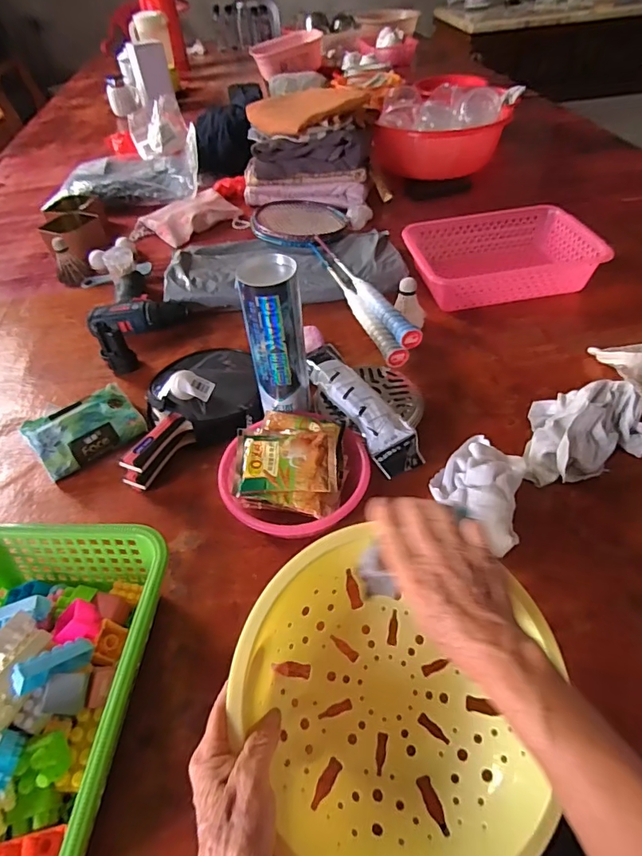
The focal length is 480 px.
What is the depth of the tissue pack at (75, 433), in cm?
64.8
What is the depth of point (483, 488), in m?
0.528
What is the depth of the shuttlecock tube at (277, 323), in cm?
57.5
